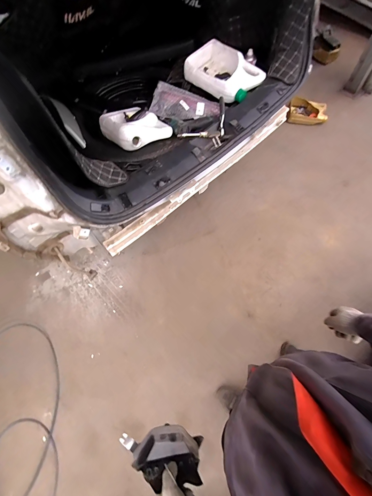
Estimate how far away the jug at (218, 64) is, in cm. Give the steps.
Edge pixels: (191, 53), (252, 89)
True size ~ 31.7 cm
Size in the image = sqrt((252 - 191)**2 + (89 - 53)**2) = 71 px
Focal length ~ 250 px
Depth = focal length * true size / size in the image = 250 * 31.7 / 71 = 111.6 cm
